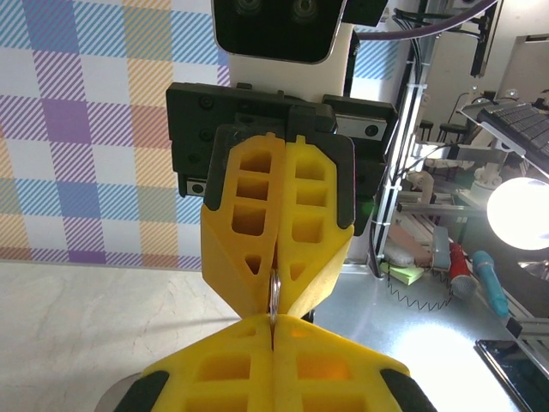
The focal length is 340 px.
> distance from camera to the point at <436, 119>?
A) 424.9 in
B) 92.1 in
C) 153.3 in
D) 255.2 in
C)
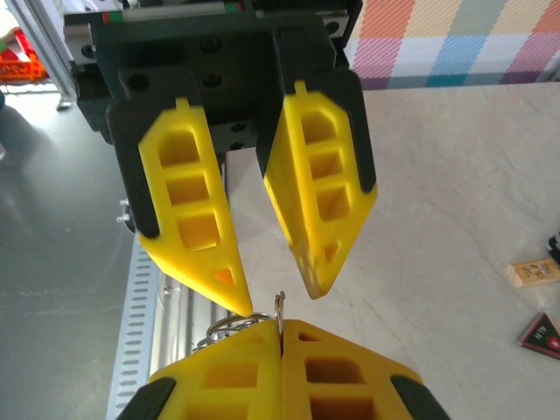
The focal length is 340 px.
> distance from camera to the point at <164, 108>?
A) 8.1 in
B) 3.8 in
B)
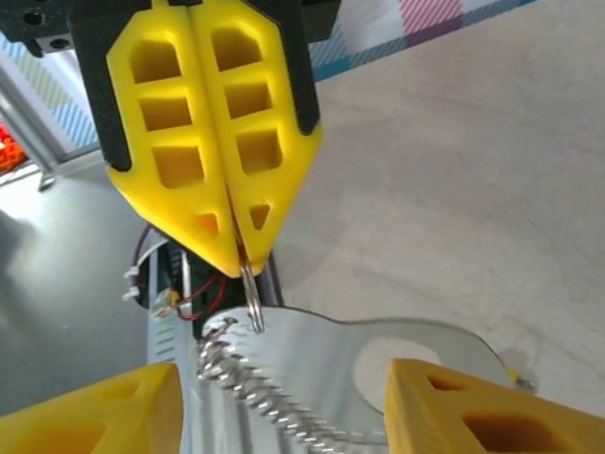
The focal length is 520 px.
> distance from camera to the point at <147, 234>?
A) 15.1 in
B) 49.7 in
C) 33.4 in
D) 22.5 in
D)
